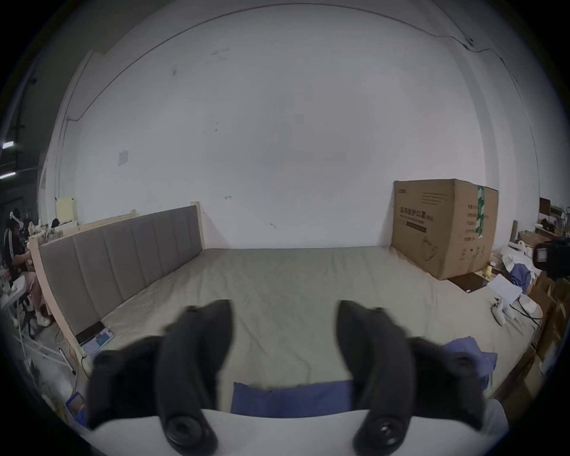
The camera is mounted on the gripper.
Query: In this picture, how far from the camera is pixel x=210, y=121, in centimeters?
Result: About 106.9 centimeters from the camera.
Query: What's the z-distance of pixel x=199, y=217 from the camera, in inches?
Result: Close to 47.8 inches.
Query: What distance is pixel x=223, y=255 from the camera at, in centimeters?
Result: Somewhere near 110.6 centimeters.
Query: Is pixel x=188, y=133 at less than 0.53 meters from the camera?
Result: no
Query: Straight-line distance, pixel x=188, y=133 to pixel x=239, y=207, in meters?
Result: Straight line: 0.787 meters.
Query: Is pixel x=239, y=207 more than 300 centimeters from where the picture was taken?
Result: no
